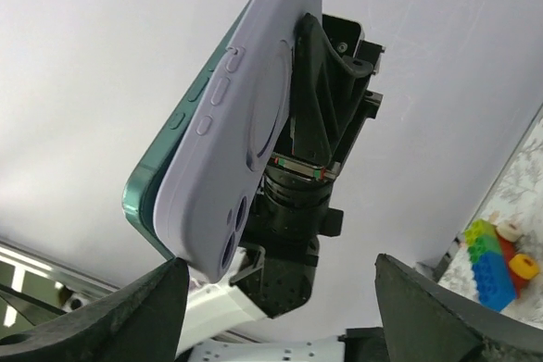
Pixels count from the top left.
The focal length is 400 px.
What's the along-axis gap between the gripper tips and the lilac phone case at (253,119)? (Unit: centimetres) 3.9 centimeters.
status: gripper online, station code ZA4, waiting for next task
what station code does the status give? it's ZA4
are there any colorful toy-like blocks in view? yes, there's a small pile of brightly colored blocks off to the right side.
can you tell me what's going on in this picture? a wrist or gripper camera looks past dark gripper fingers at two phone cases, one lilac and one green, next to a black mechanical arm, with a plain pale surface behind them and some colorful blocks off to the side.
